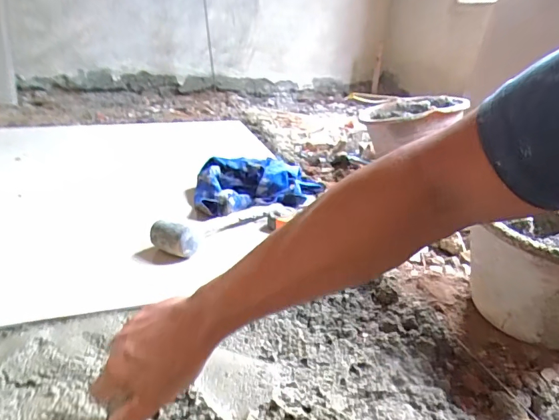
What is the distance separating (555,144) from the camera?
0.727ft

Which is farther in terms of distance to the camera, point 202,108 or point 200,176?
point 202,108

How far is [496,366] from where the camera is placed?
0.554 metres

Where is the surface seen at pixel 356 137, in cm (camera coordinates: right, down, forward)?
(26.5, -24.8, 140.4)

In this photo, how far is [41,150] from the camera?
4.292ft

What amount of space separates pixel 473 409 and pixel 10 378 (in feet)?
1.824

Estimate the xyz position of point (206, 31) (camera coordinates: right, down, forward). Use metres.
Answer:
(-0.444, -1.081, 2.478)

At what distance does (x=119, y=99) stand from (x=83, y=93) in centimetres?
20.0

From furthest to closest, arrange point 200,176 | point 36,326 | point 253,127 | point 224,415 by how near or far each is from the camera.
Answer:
point 253,127 > point 200,176 > point 36,326 > point 224,415

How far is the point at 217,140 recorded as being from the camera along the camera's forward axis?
1.611m

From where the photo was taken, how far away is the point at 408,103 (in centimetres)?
106.9

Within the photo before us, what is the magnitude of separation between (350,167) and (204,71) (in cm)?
152.2

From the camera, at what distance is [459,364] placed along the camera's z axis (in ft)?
1.834

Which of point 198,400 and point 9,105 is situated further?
point 9,105

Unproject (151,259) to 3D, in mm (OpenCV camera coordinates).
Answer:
(-227, 88, 725)

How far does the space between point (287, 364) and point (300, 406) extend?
7.5 centimetres

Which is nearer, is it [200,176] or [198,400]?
[198,400]

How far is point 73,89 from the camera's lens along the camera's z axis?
2.245 meters

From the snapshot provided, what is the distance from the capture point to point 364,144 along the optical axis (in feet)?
4.632

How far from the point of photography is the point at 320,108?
2.264 m

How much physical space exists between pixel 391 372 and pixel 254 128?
4.487ft

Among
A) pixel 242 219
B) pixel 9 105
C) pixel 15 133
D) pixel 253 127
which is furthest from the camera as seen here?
pixel 9 105

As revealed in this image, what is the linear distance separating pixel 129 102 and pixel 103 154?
0.890m
